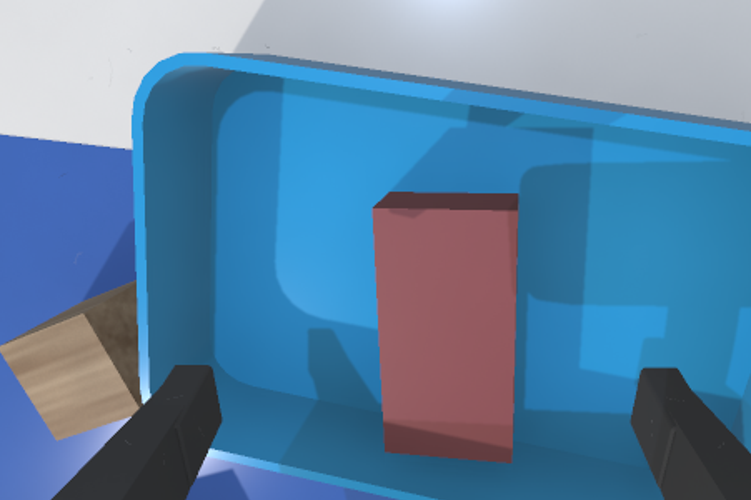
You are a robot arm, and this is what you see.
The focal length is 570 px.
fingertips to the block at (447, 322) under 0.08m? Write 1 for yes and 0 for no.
1

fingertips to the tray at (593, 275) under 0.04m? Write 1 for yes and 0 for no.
0

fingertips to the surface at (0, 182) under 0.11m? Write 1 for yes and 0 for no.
0

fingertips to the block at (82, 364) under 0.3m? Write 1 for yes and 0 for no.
1

